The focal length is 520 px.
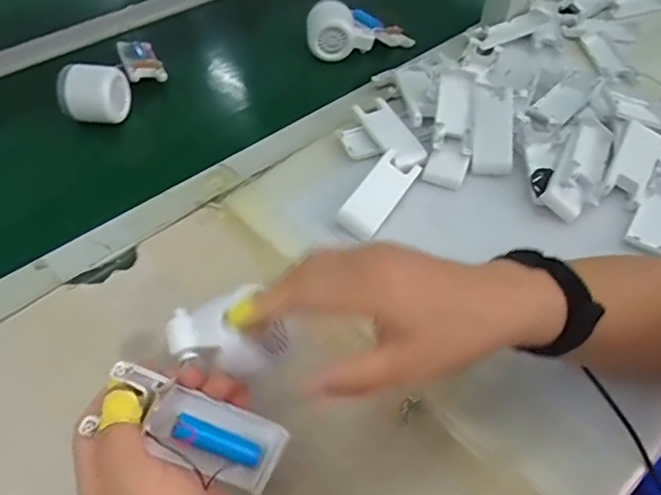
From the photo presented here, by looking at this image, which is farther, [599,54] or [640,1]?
[640,1]

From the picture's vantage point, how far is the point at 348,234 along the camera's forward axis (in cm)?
47.8

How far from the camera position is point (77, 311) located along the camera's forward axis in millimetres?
429

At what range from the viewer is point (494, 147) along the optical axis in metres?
0.513

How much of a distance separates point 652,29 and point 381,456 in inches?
24.61

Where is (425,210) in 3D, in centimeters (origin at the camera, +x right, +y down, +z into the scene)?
(9.3, -3.6, 51.3)

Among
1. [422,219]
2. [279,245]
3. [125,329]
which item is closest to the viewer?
[125,329]

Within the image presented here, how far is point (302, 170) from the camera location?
51.5cm

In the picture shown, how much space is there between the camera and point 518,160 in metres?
0.517

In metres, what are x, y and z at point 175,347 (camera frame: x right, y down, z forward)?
(-0.086, 0.056, 0.296)

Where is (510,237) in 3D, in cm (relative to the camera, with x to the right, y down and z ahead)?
(17.3, -0.9, 49.8)

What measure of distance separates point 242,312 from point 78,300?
0.762ft

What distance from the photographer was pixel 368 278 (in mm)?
271

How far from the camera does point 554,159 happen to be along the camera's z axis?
0.514m

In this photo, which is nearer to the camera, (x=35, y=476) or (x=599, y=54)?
(x=35, y=476)

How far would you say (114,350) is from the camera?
0.411m

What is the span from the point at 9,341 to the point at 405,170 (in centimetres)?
36.2

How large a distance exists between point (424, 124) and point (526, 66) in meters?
0.161

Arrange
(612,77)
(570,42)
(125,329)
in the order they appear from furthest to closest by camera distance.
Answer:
(570,42) > (612,77) > (125,329)

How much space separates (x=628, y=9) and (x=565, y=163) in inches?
13.48

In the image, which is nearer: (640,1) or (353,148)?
(353,148)

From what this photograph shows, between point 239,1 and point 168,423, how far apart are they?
0.855 m

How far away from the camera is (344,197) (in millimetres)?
497
